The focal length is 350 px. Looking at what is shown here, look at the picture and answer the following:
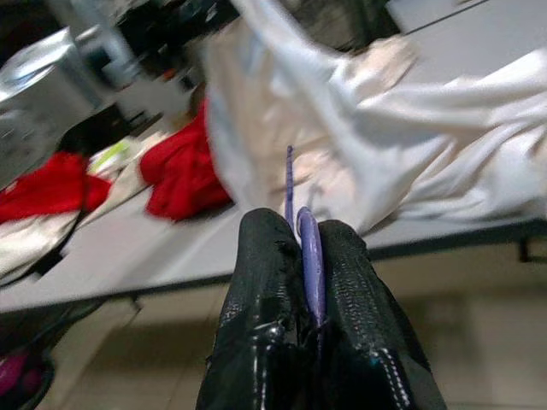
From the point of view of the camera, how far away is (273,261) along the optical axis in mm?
67

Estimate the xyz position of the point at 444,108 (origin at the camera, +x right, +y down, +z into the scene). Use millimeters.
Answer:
(115, -63, 234)

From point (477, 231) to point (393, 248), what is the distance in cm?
5.5

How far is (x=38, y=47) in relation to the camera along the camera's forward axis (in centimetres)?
24.7

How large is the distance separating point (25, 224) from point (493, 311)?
3.607 feet

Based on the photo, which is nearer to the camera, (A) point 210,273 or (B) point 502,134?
(B) point 502,134

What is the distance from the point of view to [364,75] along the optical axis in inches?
9.37

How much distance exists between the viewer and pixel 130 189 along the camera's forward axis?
2.284 feet

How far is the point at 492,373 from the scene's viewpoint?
2.640 feet

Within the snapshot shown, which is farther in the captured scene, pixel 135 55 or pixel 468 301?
pixel 468 301

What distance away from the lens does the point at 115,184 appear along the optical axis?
2.419ft

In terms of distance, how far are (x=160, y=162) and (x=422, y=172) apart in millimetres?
397

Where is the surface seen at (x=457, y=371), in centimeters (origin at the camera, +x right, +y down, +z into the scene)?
(44.0, 40.6, 82.7)

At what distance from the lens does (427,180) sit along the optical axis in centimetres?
24.5

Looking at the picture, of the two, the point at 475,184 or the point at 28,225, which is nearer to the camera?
the point at 475,184

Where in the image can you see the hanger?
[309, 257]

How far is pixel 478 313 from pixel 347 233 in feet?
3.223

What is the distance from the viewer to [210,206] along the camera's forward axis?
444mm
